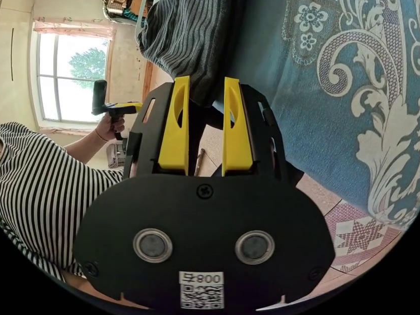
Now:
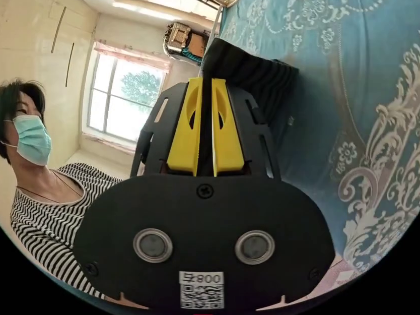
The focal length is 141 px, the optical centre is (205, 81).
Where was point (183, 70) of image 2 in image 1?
[127, 34]
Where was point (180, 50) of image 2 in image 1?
[121, 11]
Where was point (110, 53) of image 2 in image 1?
[50, 30]
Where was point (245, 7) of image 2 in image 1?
out of view
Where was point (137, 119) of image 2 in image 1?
[88, 97]
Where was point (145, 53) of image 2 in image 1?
[86, 22]
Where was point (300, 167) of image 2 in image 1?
[245, 64]
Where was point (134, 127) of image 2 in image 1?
[87, 106]
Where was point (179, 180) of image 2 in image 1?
on the gripper
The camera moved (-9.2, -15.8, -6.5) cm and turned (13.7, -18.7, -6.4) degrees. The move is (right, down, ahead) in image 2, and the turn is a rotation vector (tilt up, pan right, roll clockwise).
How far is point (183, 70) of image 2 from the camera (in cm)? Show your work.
In image 1: (127, 34)
Lens distortion: too large to triangulate
Estimated depth ≈ 342.5 cm
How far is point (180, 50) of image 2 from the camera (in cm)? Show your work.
In image 1: (121, 11)
Lens distortion: too large to triangulate
Estimated depth ≈ 259.0 cm
